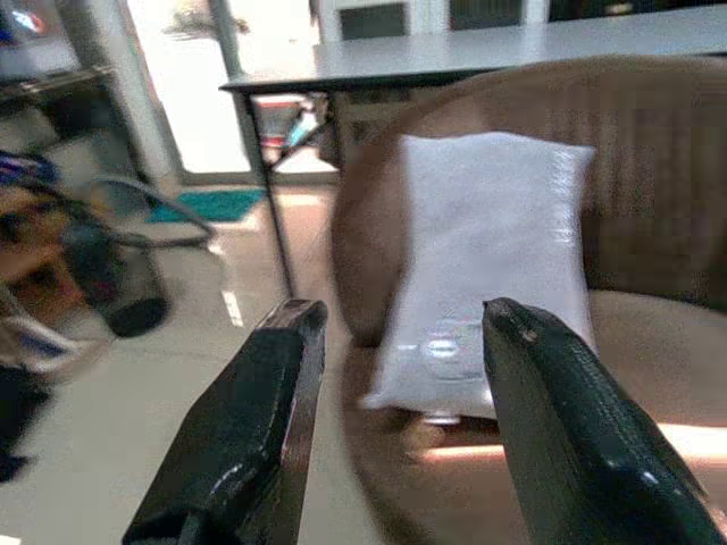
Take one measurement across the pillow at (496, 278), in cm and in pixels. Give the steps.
Real size ~ 22.3 cm
Edges: (409, 266), (585, 291)
Size in pixels = sqrt((585 - 409)**2 + (291 - 266)**2) = 178 px
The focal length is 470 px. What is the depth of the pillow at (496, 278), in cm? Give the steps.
Distance = focal length * real size / size in pixels = 470 * 22.3 / 178 = 58.9 cm
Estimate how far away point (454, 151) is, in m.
0.65
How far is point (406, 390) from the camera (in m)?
0.54
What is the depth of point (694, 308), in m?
0.77
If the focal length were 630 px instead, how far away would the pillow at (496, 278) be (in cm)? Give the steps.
Distance = focal length * real size / size in pixels = 630 * 22.3 / 178 = 78.9 cm
